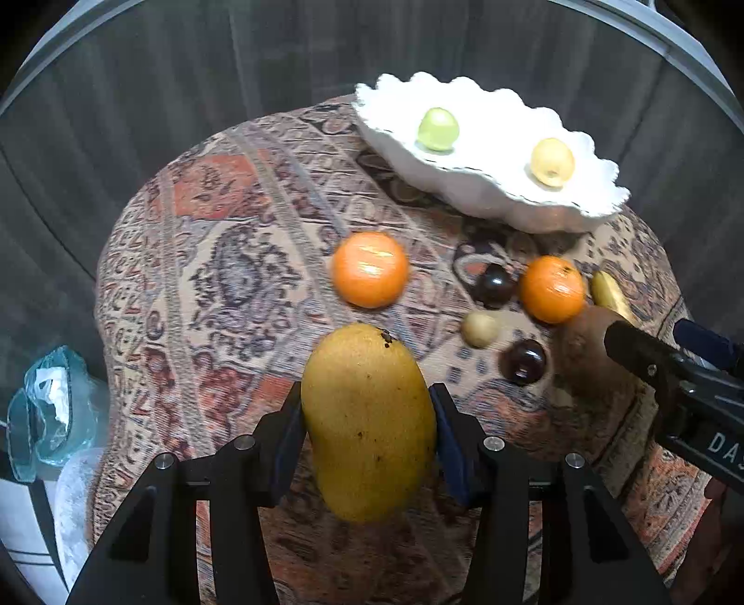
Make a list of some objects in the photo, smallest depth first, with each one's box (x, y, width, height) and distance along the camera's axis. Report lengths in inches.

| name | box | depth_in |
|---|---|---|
| pale yellow round fruit | [301, 323, 135, 200] | 3.5 |
| brown round fruit | [551, 305, 86, 93] | 5.1 |
| white scalloped bowl | [353, 72, 277, 161] | 5.5 |
| orange tangerine | [332, 232, 77, 77] | 5.9 |
| orange tangerine | [519, 255, 66, 69] | 5.9 |
| small beige round fruit | [461, 310, 39, 38] | 6.0 |
| small yellow banana | [590, 271, 47, 54] | 6.5 |
| small beige round fruit | [530, 138, 45, 50] | 8.3 |
| green grape | [418, 108, 41, 43] | 9.0 |

